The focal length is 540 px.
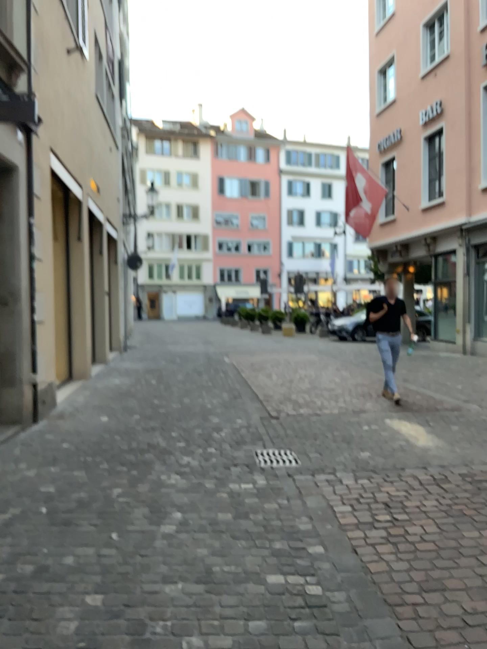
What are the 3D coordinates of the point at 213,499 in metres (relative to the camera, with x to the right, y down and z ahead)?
(-0.19, 1.19, 3.54)

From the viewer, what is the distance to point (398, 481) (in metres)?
3.85

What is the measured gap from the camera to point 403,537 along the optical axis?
2982mm

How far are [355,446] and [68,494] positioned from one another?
95.3 inches

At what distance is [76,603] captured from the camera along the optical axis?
7.57 feet

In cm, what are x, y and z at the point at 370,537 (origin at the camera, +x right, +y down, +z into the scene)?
(71, 121, 300)

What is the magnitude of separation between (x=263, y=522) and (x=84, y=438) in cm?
235

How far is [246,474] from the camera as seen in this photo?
406cm

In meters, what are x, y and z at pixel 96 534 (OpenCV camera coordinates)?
(-0.80, 1.19, 2.97)

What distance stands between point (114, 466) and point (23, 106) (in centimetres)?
305

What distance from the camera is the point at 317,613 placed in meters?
2.32

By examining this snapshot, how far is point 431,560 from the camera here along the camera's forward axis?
272 centimetres

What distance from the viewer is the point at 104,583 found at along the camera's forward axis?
8.13ft

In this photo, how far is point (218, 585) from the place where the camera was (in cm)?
249

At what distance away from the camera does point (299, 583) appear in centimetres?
254
